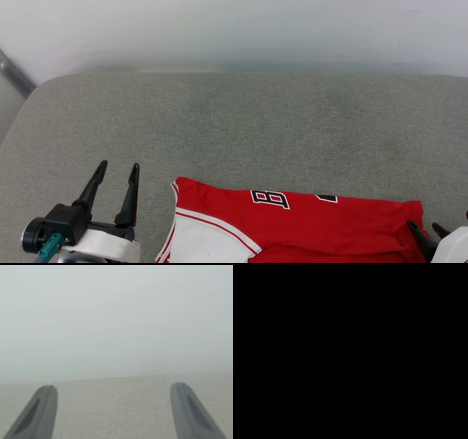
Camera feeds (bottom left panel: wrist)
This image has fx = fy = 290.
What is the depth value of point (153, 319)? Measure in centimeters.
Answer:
67.0 centimeters.
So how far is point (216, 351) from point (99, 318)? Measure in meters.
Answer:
0.301 meters.
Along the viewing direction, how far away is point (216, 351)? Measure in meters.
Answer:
0.713 meters.
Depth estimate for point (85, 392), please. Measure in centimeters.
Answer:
45.9 centimeters.
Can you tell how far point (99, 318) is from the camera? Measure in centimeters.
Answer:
66.3 centimeters.
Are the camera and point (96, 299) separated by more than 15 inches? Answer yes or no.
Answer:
Yes.
